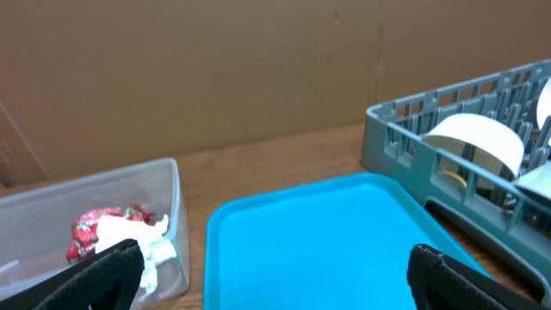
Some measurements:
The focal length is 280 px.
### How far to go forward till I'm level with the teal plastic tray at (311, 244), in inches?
Roughly 8.4 inches ahead of the tips.

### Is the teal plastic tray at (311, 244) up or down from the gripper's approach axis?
You'd move down.

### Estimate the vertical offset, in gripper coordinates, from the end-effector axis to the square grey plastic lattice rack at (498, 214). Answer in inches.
Go 4.7 inches down.

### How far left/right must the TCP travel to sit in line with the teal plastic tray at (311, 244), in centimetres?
That's 4.7 centimetres to the right.

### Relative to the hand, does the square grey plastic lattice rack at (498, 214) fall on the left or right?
Confirmed: right.

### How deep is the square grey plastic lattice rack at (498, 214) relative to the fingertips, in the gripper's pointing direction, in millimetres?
About 174 millimetres.

